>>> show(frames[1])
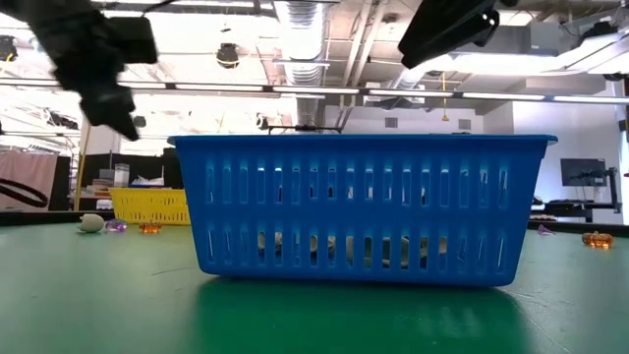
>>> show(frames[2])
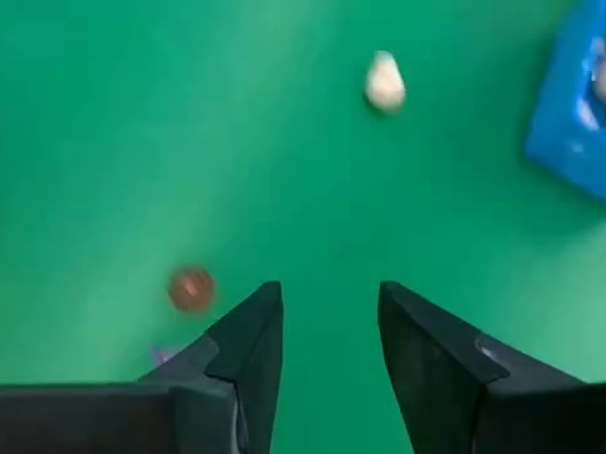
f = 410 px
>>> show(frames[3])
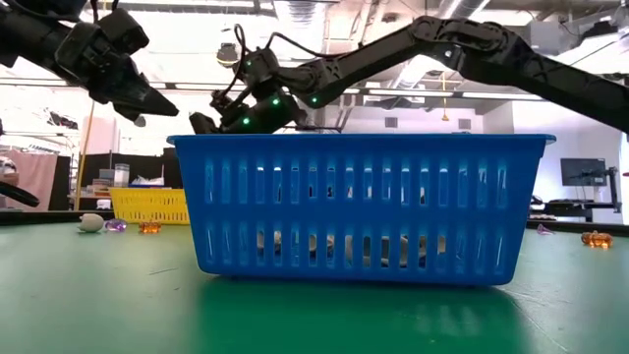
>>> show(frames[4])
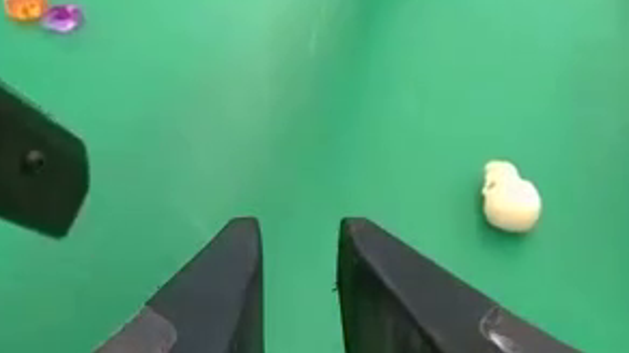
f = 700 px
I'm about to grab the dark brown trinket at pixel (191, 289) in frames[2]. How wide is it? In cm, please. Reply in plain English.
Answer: I'd estimate 2.2 cm.
